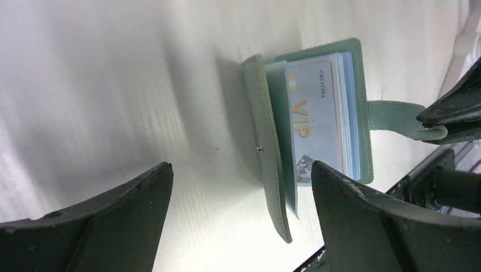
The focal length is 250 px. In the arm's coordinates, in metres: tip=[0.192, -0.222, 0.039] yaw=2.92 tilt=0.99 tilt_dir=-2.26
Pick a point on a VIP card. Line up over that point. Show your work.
VIP card: pixel (309, 122)
Spot straight below the gripper: (215, 161)
Gap right in the picture ≈ 0.051 m
Gap up in the picture ≈ 0.028 m
Picture right, in the arm's axes = (cos(yaw), sin(yaw)) = (cos(2.92), sin(2.92)) = (-0.976, 0.220)
Picture up, in the arm's axes = (-sin(yaw), cos(yaw)) = (-0.220, -0.976)
Move = gap right · picture right + gap up · picture up = 0.051 · (-0.976, 0.220) + 0.028 · (-0.220, -0.976) = (-0.056, -0.016) m
Target = tip + move = (0.192, -0.222) + (-0.056, -0.016) = (0.136, -0.238) m
Distance to move = √((-0.056)² + (-0.016)²) = 0.058 m
Lined up to begin with (within 0.02 m)? 0.058 ≥ 0.02, so no
